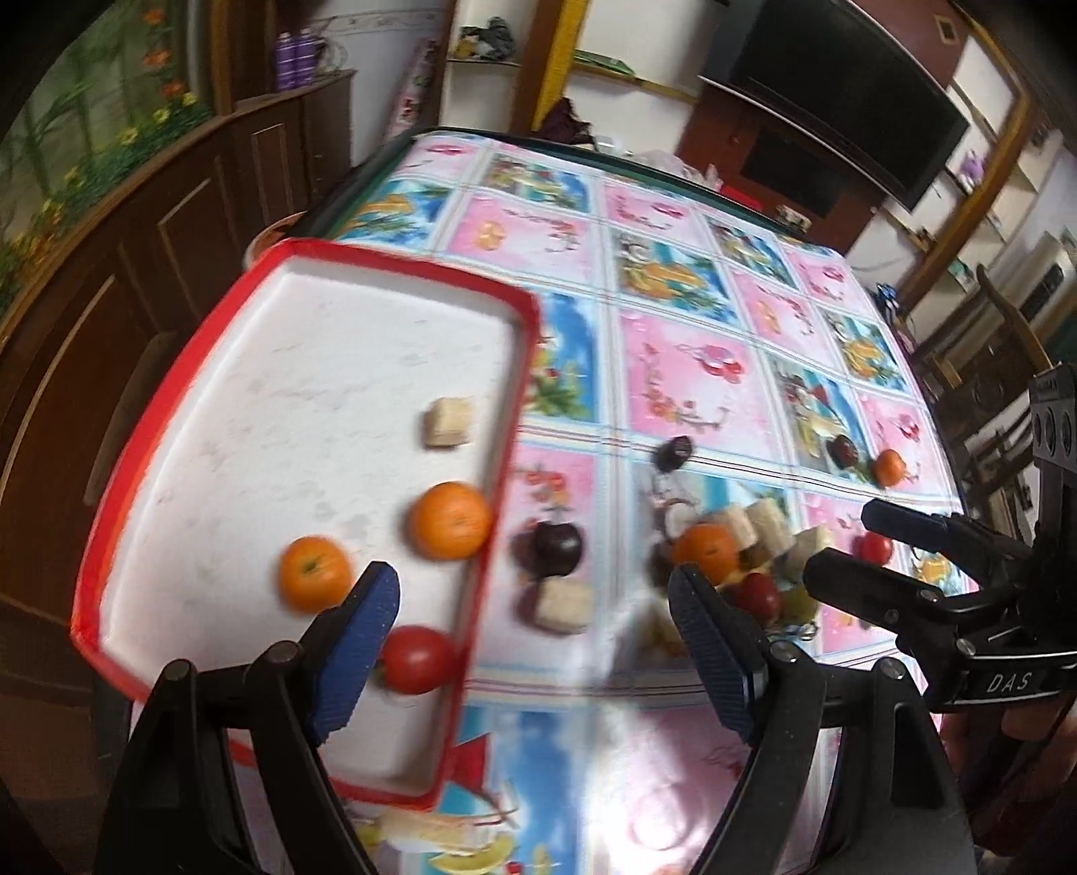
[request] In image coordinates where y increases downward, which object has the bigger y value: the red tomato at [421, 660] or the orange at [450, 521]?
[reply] the red tomato
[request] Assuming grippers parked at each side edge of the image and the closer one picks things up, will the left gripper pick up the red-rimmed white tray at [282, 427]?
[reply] yes
